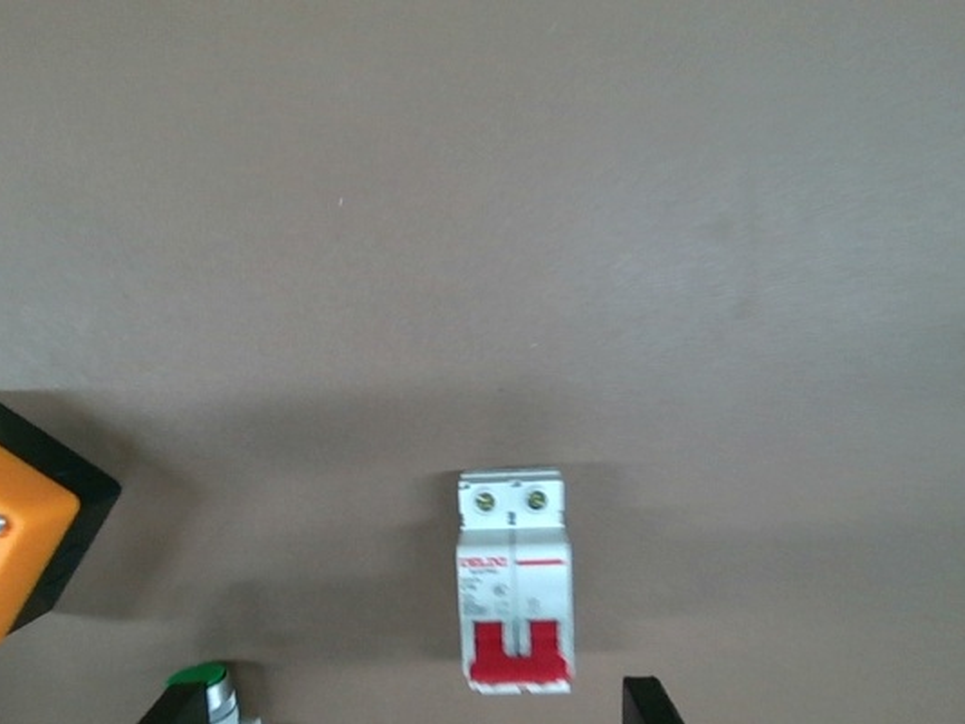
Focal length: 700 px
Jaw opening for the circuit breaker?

3.7 centimeters

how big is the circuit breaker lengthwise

7.5 centimeters

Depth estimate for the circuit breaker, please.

22.6 centimeters

